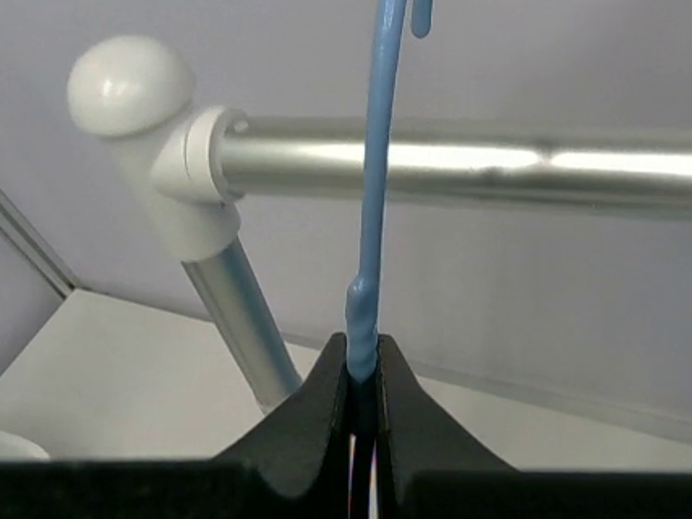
If I'm looking through this camera, how far away is point column 292, row 223?
A. 12.9 centimeters B. 28.1 centimeters C. 5.9 centimeters D. 61.2 centimeters
D
Assess if point column 409, row 428 is at a larger distance from the camera than point column 172, row 156.
A. No B. Yes
A
Out of point column 662, row 388 and point column 39, row 292, which is closer in?
A. point column 662, row 388 B. point column 39, row 292
A
Out of point column 529, row 62 and point column 462, row 352, which is closer in?
A. point column 462, row 352 B. point column 529, row 62
B
Give me the direct distance from point column 462, row 352 to point column 529, row 62.
A. 9.5 centimeters B. 35.4 centimeters C. 22.8 centimeters D. 14.7 centimeters
B
how far point column 39, row 292 from point column 409, row 428
A. 185.7 centimeters B. 355.2 centimeters C. 97.0 centimeters
C
